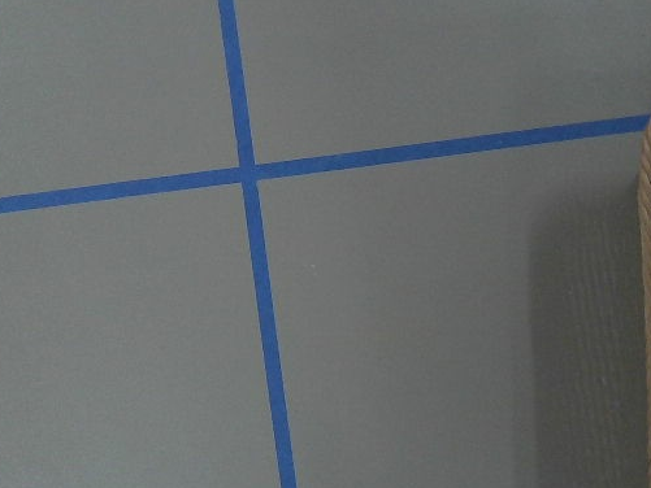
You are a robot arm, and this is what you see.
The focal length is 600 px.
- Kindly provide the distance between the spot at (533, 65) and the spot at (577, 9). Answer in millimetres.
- 46 mm
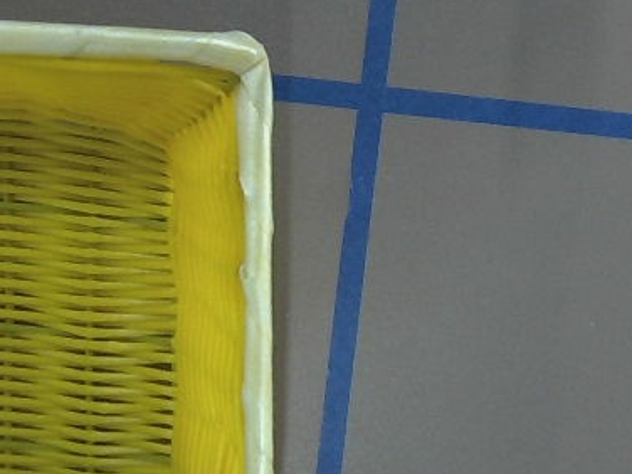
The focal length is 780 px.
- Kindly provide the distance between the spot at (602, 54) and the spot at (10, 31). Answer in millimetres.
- 214 mm
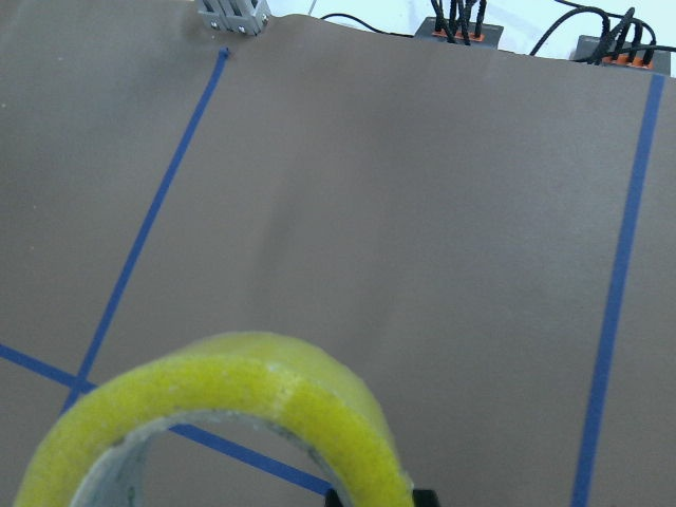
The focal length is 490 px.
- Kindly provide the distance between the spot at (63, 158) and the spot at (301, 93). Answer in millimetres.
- 256 mm
